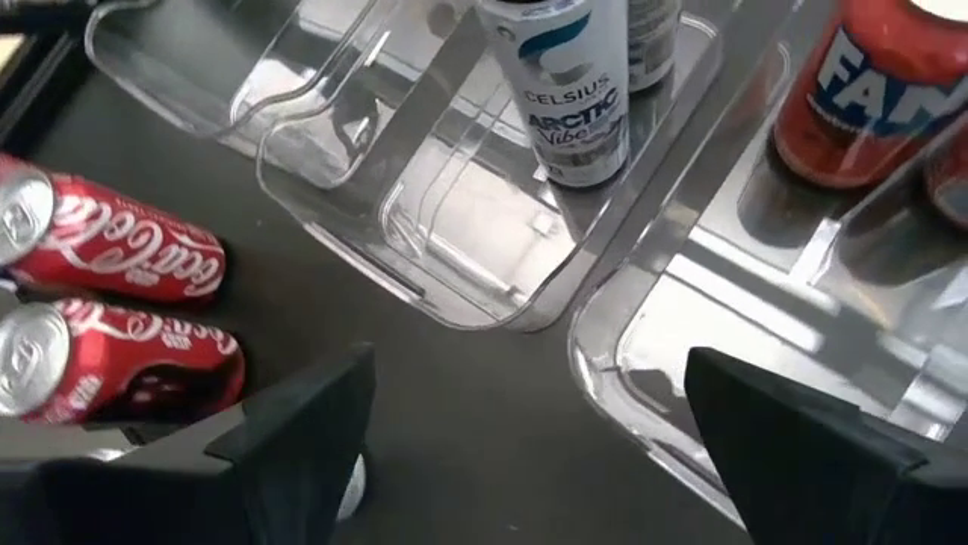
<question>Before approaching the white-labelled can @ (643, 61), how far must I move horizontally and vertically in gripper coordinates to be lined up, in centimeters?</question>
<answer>The gripper should go 7.9 cm right and 7.2 cm up.</answer>
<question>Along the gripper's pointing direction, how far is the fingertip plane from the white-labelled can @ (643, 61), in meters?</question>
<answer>Something like 0.207 m.</answer>
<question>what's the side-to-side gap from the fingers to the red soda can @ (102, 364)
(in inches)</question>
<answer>It's 8.1 in left.</answer>
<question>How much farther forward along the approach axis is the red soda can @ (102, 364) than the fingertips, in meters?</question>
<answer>Roughly 0.119 m.</answer>
